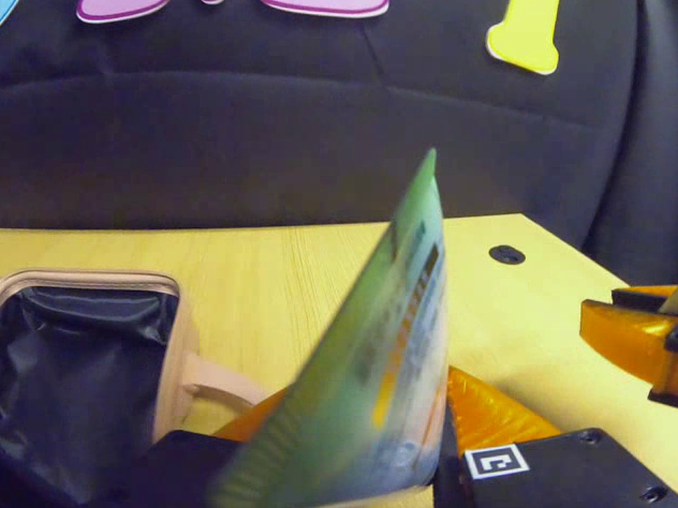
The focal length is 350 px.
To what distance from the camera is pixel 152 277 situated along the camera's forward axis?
0.27m

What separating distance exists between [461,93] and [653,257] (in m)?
0.62

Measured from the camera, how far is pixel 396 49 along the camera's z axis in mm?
330

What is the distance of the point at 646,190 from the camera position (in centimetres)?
49.4

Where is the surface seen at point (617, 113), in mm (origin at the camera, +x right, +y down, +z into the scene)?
(540, -296, 451)

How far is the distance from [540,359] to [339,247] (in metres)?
0.29

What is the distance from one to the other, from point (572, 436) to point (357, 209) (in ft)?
1.47

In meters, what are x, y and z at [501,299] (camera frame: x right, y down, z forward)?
(0.186, 0.066, 0.366)

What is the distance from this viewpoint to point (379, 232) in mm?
498

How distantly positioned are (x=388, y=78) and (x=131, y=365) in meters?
0.44

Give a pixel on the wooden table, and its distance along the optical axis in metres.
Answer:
(281,287), 0.383 metres

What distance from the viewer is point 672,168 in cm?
43.5

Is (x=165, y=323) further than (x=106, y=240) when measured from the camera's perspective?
No

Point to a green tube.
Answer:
(368, 383)

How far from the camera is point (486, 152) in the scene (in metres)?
0.46

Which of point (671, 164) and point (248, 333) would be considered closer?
point (248, 333)

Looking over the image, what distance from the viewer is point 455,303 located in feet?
1.19

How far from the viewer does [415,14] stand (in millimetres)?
301

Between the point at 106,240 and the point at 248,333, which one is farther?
the point at 106,240
